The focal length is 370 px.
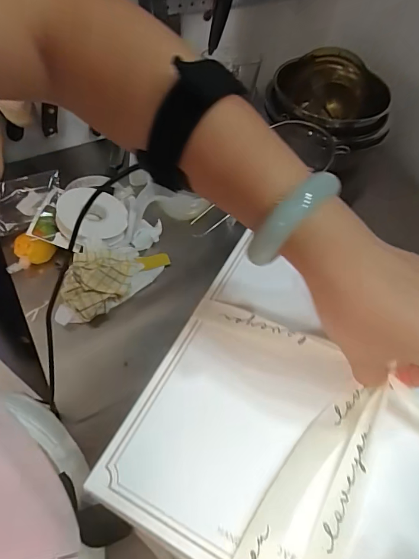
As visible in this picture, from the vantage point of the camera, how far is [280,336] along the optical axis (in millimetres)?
282

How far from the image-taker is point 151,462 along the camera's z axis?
0.24 metres

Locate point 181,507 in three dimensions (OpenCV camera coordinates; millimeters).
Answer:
(-17, 137, 224)

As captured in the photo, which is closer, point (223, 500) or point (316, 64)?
point (223, 500)

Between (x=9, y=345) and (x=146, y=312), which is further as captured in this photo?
(x=146, y=312)

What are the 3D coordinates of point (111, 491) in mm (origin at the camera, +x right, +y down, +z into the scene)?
(-59, 128, 226)

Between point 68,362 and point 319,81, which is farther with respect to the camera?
point 68,362

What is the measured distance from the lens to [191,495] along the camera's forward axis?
0.23 metres

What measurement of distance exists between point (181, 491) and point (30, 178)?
60.2 cm

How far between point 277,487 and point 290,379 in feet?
0.23

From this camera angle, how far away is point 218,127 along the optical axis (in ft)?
0.63

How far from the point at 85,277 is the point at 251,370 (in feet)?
1.21

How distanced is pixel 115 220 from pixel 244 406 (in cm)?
46.5

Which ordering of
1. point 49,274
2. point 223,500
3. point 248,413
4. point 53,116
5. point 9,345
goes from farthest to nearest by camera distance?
1. point 9,345
2. point 53,116
3. point 49,274
4. point 248,413
5. point 223,500

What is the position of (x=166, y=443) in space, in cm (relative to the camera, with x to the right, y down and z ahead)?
(-2.9, 10.9, 24.8)

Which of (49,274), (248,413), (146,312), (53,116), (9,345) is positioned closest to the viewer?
(248,413)

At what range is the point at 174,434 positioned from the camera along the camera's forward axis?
0.826 feet

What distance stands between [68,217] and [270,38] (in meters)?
0.69

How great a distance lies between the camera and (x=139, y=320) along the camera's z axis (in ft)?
3.69

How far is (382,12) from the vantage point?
87.3cm

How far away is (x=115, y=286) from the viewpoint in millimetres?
563

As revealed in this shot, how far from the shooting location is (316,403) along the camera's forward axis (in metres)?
0.26

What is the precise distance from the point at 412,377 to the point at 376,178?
679 mm
